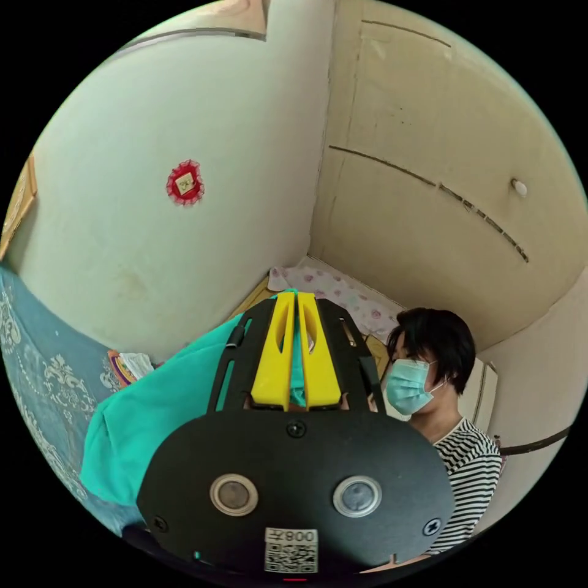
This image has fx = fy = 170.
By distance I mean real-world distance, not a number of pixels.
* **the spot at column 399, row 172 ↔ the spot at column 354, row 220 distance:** 0.86 m
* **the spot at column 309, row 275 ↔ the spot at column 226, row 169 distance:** 1.76 m
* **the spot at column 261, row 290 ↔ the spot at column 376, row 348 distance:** 1.78 m
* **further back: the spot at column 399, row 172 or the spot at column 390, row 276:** The spot at column 390, row 276
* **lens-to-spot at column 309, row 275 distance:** 2.52 m
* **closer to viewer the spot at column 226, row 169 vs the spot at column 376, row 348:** The spot at column 226, row 169
